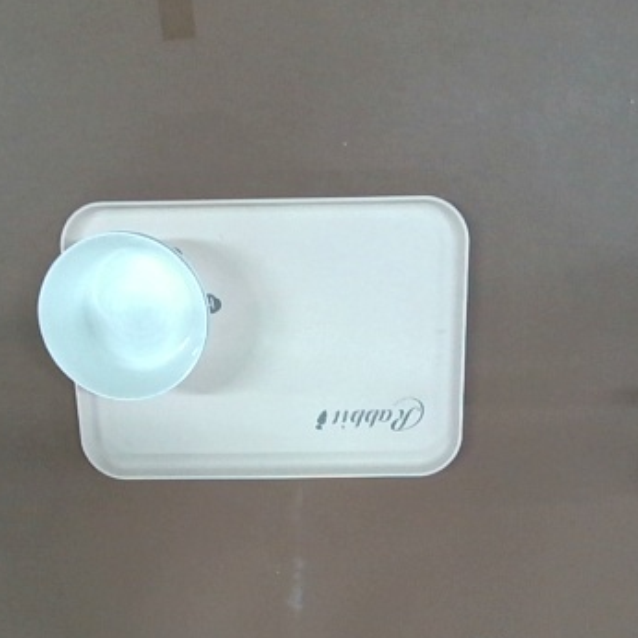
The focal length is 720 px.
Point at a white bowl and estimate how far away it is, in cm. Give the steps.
Position in the image: (124, 301)
Endpoints: (39, 315), (207, 315)
Span in pixels = 207 - 39 = 168 px
Real span: about 11.6 cm
Distance from the camera = focal length * real span / span in pixels = 720 * 11.6 / 168 = 49.7 cm
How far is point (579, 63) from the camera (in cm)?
50.7
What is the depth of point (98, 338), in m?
0.539
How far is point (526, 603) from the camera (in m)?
0.621
